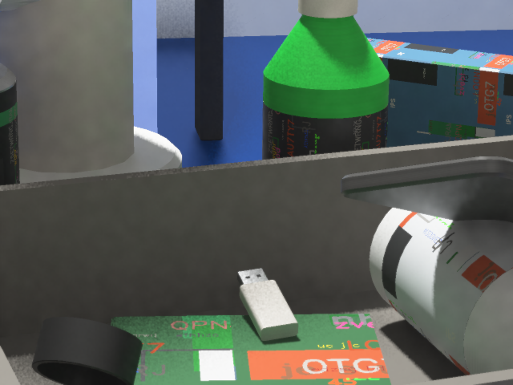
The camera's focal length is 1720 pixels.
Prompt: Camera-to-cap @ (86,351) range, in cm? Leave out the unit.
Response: 68.3

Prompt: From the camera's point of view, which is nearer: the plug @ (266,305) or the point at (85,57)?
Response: plug @ (266,305)

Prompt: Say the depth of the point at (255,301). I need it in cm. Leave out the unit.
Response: 78.0

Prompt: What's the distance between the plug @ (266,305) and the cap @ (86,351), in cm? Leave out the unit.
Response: 11.9

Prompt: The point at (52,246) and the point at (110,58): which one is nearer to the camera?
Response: point at (52,246)

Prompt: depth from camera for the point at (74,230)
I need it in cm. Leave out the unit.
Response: 80.1

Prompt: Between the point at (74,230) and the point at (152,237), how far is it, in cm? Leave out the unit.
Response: 3.9

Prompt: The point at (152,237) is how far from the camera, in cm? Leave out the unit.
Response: 81.6

